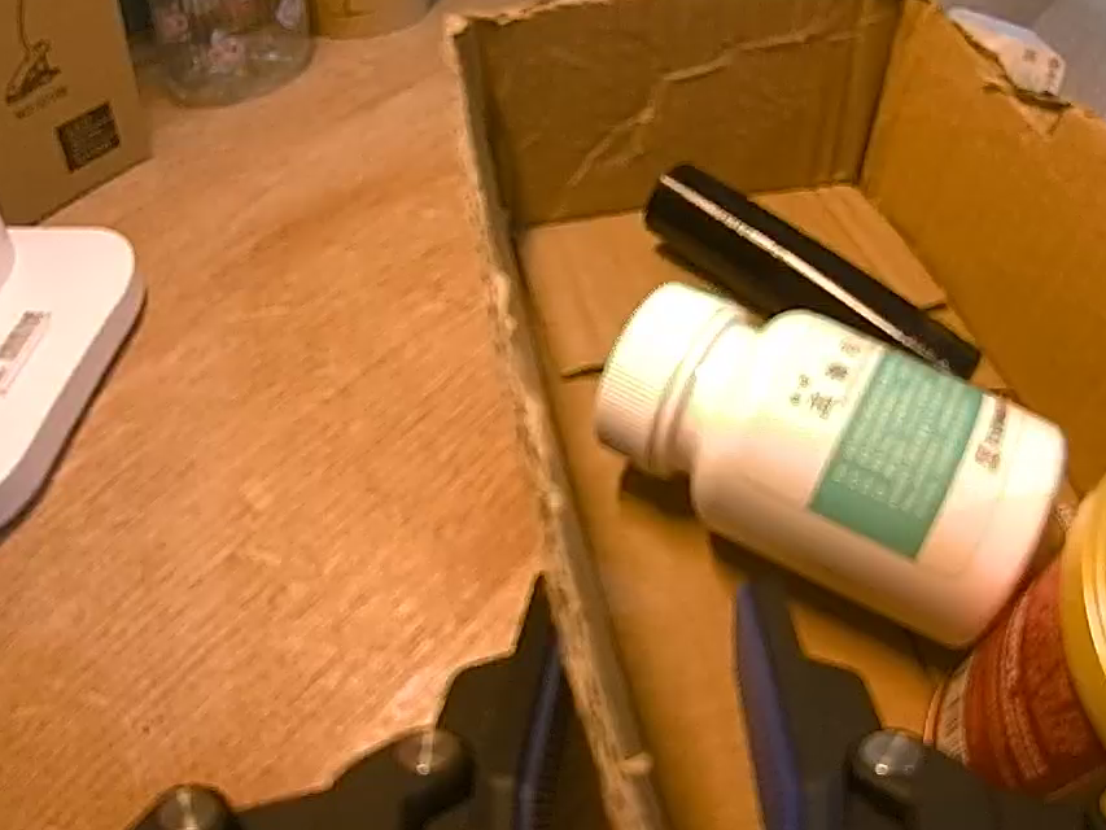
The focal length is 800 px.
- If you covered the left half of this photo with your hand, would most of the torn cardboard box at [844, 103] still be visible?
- Yes
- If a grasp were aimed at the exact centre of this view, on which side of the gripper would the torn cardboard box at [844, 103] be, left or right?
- Right
